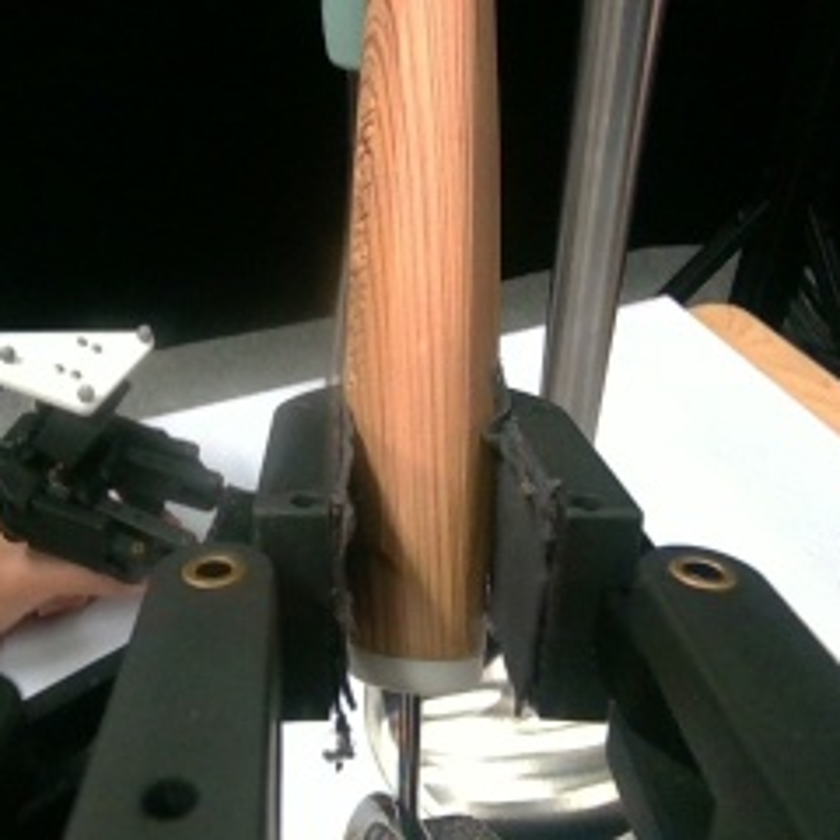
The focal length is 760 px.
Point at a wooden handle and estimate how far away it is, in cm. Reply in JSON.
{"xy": [425, 208], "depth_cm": 9.7}
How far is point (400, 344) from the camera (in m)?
0.096
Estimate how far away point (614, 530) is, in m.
0.075
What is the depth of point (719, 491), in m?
0.426
